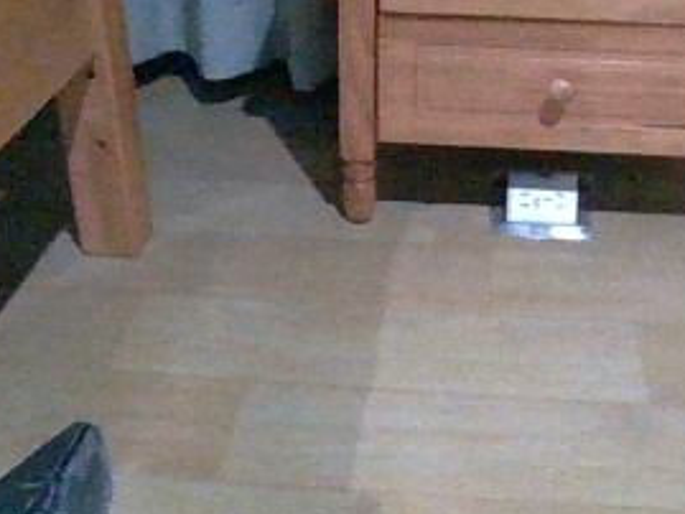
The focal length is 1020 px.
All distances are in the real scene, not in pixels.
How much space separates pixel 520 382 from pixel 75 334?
0.419 m

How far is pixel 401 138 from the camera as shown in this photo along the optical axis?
107.7 cm

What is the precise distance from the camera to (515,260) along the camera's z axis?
1075 mm

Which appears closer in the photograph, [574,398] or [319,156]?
[574,398]

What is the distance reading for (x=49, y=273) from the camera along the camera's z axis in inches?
42.04

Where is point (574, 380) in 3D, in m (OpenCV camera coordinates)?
(0.209, 0.111, 0.903)

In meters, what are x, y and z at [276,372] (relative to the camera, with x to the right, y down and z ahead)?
(-0.058, 0.105, 0.925)

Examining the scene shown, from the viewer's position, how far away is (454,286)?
103.6 cm

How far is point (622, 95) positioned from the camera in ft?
3.296

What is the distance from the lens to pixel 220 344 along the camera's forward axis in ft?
3.151

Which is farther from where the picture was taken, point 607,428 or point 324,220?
point 324,220

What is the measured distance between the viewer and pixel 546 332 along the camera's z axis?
0.968 m

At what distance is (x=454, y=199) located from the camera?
1189mm

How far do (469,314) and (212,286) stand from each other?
262mm

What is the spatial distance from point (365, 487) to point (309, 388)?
135 mm

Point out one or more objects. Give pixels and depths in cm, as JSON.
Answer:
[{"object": "wooden floor", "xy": [571, 398], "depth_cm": 88.2}]

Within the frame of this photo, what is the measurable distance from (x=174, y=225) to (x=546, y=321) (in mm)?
432
